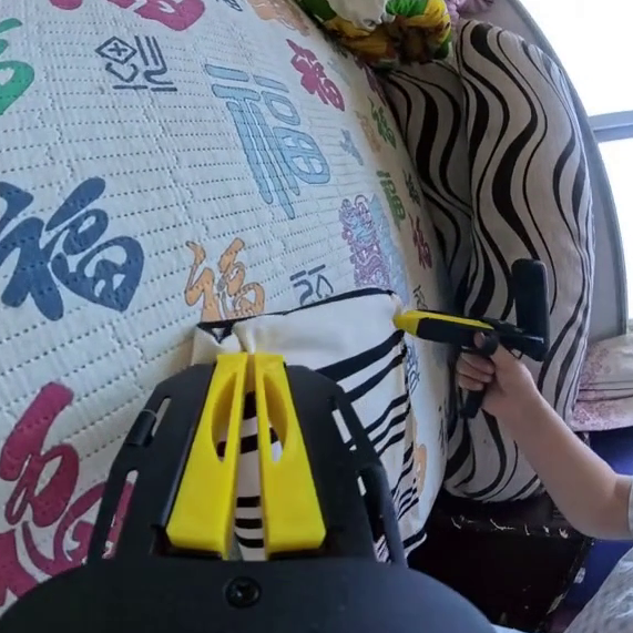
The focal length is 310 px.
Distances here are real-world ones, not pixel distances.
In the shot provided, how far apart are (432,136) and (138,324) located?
758mm

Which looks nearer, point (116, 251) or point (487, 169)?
point (116, 251)

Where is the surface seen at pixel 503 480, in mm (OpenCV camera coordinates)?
(401, 316, 531)

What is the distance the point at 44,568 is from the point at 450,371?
0.694m

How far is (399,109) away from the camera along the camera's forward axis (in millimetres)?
659

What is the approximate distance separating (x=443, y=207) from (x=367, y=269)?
46.2cm

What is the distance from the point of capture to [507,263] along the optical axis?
1.656 ft

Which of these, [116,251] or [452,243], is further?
[452,243]

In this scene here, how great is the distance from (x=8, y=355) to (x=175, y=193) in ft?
0.439

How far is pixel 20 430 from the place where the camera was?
0.087m

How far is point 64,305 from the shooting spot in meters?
0.113

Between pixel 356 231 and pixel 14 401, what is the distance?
1.146 feet

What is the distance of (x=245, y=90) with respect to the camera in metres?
0.249

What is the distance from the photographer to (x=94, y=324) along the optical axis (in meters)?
0.125

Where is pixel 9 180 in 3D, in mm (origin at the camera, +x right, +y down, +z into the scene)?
(-143, -73, 93)

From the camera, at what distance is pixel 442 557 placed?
58.2cm

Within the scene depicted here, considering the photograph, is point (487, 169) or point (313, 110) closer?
point (313, 110)

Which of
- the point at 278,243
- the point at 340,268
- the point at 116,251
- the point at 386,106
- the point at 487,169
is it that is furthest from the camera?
the point at 386,106

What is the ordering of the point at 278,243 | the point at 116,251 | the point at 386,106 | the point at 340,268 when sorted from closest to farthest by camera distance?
1. the point at 116,251
2. the point at 278,243
3. the point at 340,268
4. the point at 386,106

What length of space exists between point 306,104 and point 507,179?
380mm

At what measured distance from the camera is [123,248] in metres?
0.142

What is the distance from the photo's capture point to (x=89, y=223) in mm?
127

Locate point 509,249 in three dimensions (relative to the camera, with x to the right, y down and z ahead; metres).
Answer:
(0.344, -0.121, 0.501)
